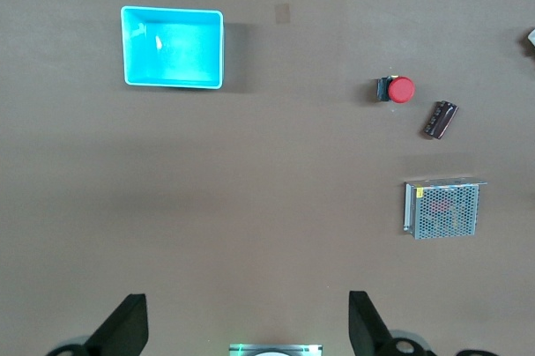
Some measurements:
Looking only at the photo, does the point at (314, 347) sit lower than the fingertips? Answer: Yes.
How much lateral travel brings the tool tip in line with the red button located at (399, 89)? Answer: 19.9 centimetres to the right.
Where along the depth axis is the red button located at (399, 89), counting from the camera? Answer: 50.4 centimetres.
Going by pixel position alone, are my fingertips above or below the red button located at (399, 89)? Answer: Below.
